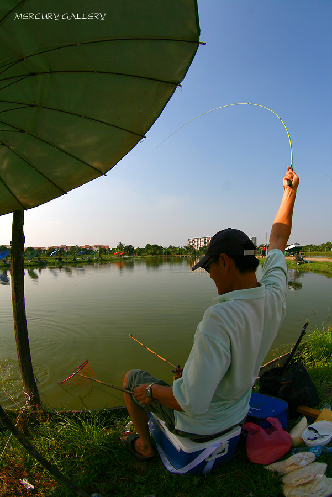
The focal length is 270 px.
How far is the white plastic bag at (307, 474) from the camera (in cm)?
161.9
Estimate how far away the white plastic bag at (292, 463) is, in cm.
173.3
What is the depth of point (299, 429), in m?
2.10
